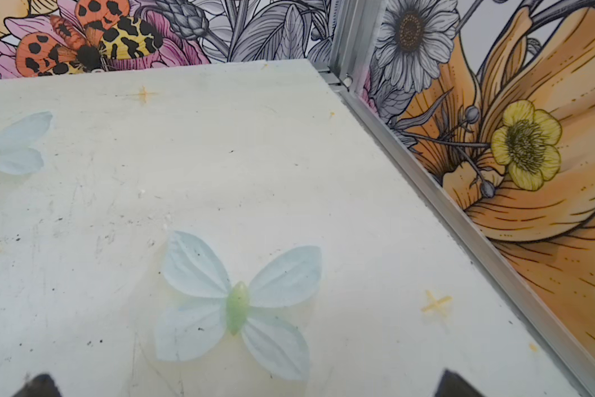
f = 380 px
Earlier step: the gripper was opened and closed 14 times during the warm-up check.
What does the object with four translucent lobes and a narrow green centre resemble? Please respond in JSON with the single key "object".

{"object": "butterfly"}

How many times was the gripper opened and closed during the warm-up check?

14 times

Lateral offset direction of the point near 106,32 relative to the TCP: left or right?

left

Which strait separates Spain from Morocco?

The Strait of Gibraltar separates Spain from Morocco.

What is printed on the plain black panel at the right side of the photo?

The panel on the right is not plain black; it bears a floral illustration with large orange petals.

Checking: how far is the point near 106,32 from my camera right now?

400 millimeters

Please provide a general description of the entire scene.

A pale, scuffed work surface holds a light blue butterfly-shaped item with a green centre, and part of a similar pale blue item appears at the left edge. Small yellow cross marks are visible on the surface. Behind it stand panels with colourful floral illustrations, joined by a metal frame at the corner.

